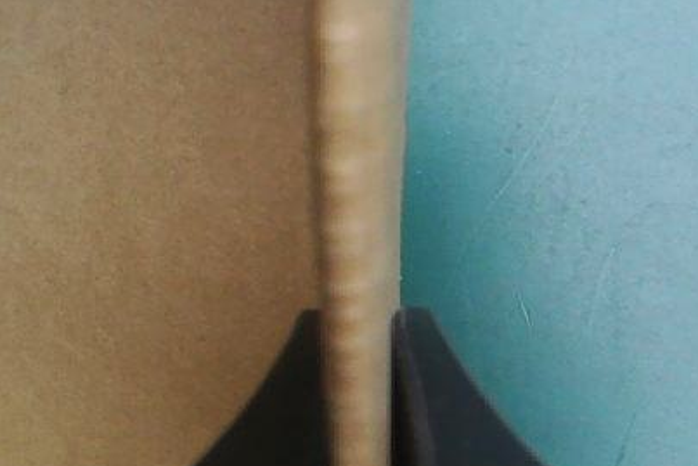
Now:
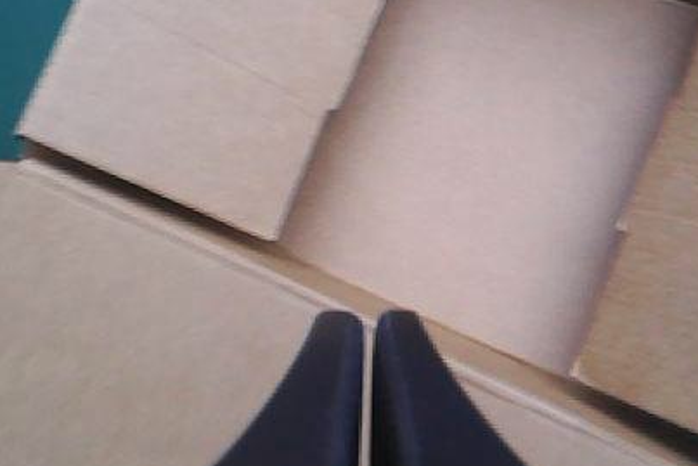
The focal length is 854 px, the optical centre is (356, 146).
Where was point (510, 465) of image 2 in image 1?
on the gripper
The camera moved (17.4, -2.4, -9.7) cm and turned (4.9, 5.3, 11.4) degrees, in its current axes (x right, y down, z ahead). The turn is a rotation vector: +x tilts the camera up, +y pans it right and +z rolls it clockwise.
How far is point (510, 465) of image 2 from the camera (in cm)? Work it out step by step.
Match in image 1: it moves with the camera, so can't triangulate
Estimated depth ≈ 8.1 cm
